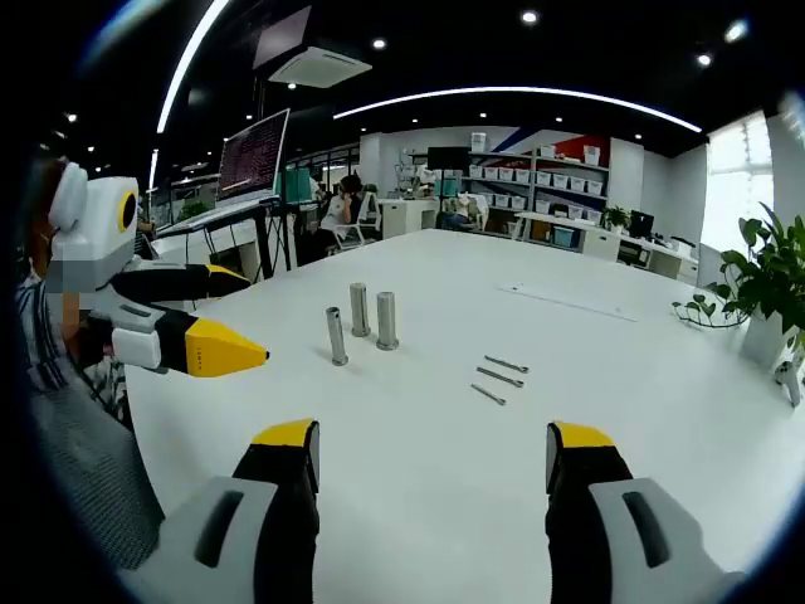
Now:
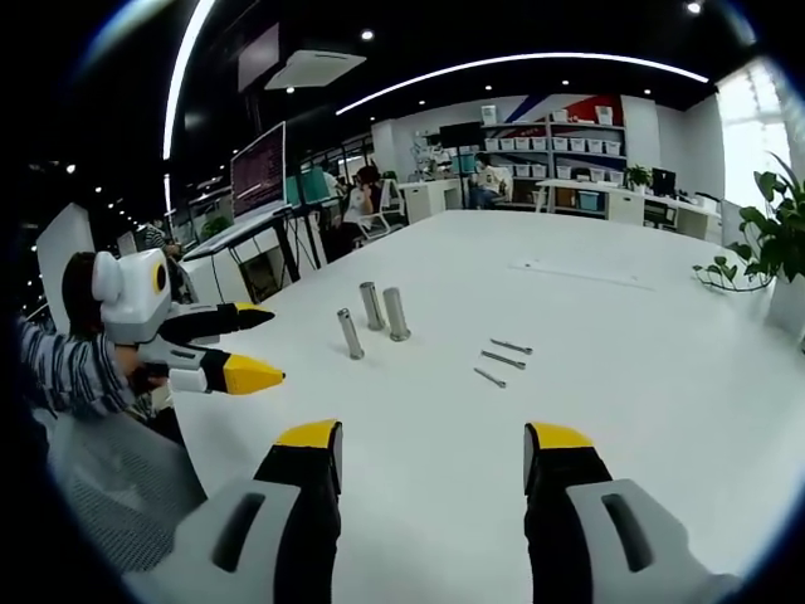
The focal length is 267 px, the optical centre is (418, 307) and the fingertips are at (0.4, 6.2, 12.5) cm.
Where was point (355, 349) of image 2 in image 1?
[339, 353]
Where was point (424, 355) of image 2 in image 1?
[414, 366]
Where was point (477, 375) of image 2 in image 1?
[473, 391]
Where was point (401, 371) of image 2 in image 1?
[389, 381]
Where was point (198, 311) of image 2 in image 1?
[162, 268]
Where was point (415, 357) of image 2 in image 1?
[405, 368]
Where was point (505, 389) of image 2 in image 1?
[503, 406]
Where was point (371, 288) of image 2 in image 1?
[362, 290]
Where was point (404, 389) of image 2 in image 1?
[396, 401]
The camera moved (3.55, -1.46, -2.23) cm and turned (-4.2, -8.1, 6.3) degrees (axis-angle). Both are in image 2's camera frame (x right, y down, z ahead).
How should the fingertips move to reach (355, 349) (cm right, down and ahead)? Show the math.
Same point in image 1: (339, 353)
Lens distortion: small
Corrected for the turn = (339, 353) rotated by (4.2, 8.1, -6.3) degrees = (383, 338)
Parallax in x = 383 - 355 = 28 px
Pixels from centre = 383 - 418 = -35 px
Depth = (focal length * move right - pixels from centre * move ahead) / parallax = (267 * 3.55 - (-35) * (-2.23)) / 28 = (947.85 - 78.05) / 28 = 869.8 / 28 = 31.1 cm
Right of the camera ~ -7.6 cm
Down from the camera ~ 5.0 cm
From the fingertips = (right, down, depth) - fingertips = (-7.6, 5.0, 31.1) - (0.4, 6.2, 12.5) = (-8.0, -1.2, 18.6) cm
Would the fingertips close on that exact spot? no
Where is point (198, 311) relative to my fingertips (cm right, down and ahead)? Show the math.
Same point in image 1: (162, 268)
Lens distortion: too large to triangulate
Depth ~ 19.2 cm
Right of the camera ~ -21.3 cm
Down from the camera ~ 0.4 cm
From the fingertips = (right, down, depth) - fingertips = (-21.3, 0.4, 19.2) - (0.4, 6.2, 12.5) = (-21.7, -5.8, 6.7) cm
Would the fingertips close on that exact spot? no
